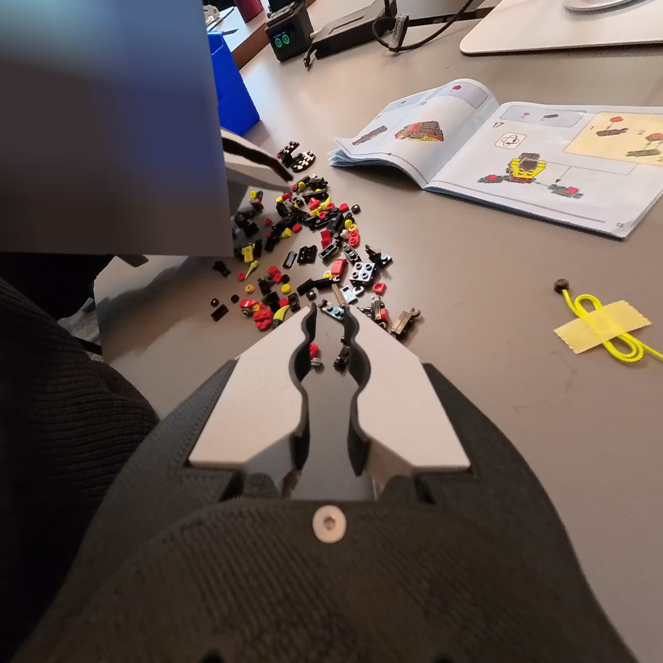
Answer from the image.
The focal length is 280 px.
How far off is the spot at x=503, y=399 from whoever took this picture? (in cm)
Its depth is about 14.2 centimeters.
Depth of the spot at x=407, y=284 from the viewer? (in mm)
Depth: 198 millimeters.
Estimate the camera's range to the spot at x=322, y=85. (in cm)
It's 41.5 centimeters away.
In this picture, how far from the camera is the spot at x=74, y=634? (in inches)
I'd say 1.5 inches.
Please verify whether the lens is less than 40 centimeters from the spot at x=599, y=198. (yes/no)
yes
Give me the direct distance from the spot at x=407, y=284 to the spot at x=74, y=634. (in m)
Approximately 0.198 meters.
